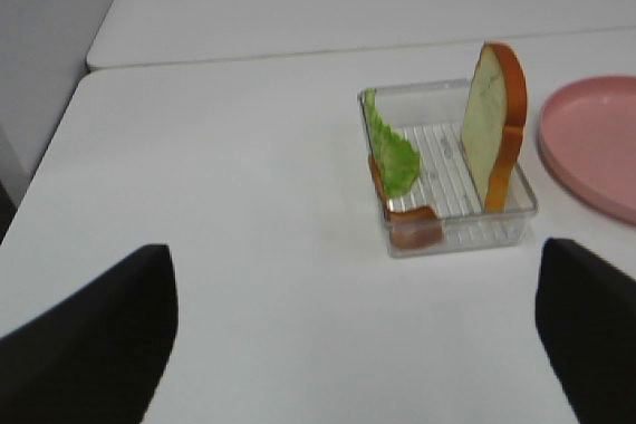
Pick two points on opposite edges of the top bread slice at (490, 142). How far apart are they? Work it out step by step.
Physical size ≈ 14.3 cm
Endpoints: (479, 196), (510, 48)
Apparent size = √((510 − 479)² + (196 − 48)²) = 151 px
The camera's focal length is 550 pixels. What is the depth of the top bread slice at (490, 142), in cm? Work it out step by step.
Distance from the camera = focal length × physical size / apparent size = 550 × 14.3 / 151 = 52.1 cm
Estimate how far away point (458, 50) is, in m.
0.740
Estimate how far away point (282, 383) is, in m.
0.402
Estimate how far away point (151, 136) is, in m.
0.610
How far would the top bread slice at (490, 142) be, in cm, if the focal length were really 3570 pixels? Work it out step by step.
Distance from the camera = focal length × physical size / apparent size = 3570 × 14.3 / 151 = 338.1 cm
